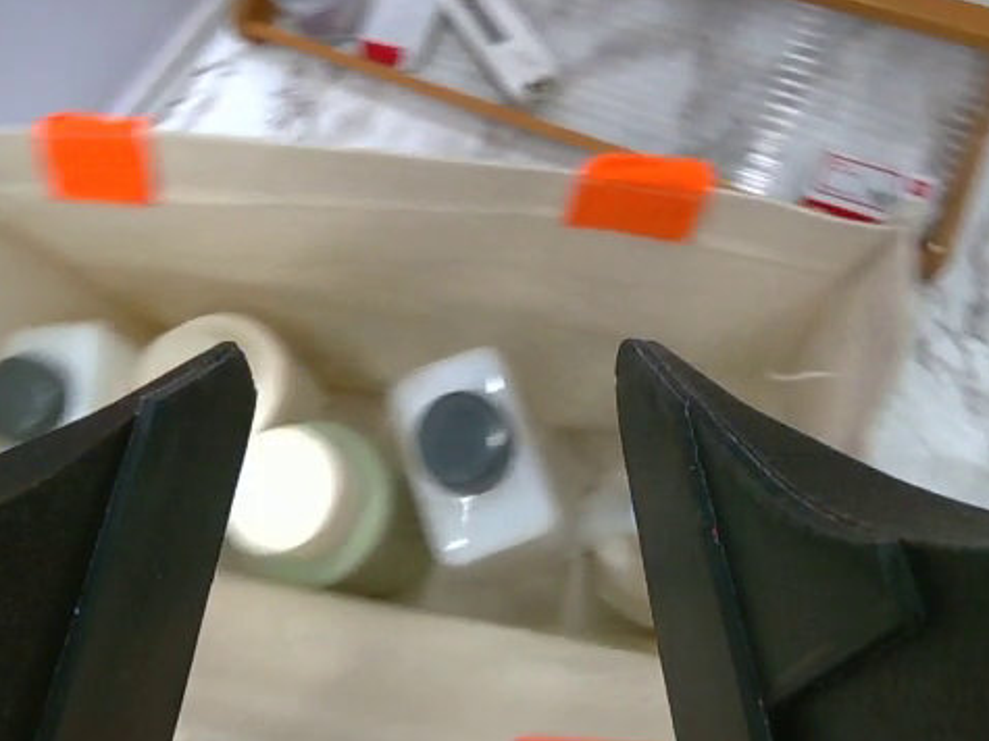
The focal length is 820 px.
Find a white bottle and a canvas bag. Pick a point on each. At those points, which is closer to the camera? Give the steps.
White bottle: at (479, 483), depth ≈ 28.5 cm
Canvas bag: at (332, 240), depth ≈ 31.8 cm
Compare the depths: 28.5 < 31.8
Closer to the camera: white bottle
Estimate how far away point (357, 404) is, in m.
0.472
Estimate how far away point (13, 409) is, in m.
0.319
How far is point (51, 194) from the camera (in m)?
0.296
